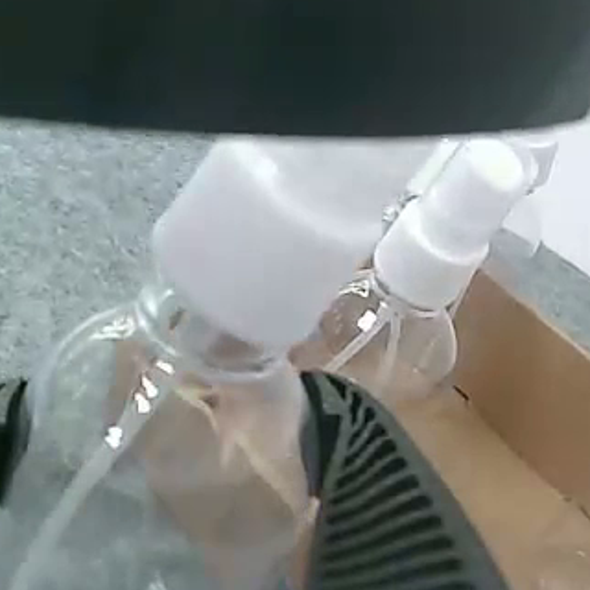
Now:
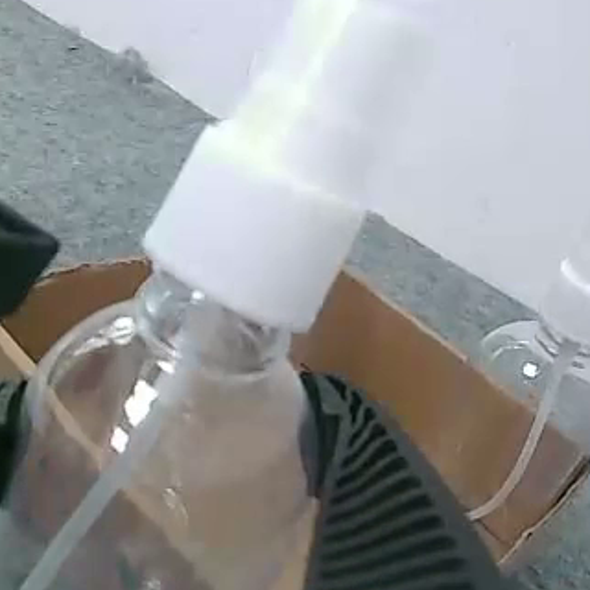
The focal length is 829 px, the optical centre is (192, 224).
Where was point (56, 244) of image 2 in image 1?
moved
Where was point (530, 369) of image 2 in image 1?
out of view
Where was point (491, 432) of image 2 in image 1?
out of view
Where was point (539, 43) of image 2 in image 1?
out of view
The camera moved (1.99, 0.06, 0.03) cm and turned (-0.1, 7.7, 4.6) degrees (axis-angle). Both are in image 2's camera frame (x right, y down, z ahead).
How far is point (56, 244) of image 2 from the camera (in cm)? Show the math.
In image 1: it moved, so can't triangulate
Depth by eye ≈ 14.8 cm
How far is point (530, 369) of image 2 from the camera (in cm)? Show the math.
In image 1: out of view, so can't triangulate
Depth by eye ≈ 26.1 cm
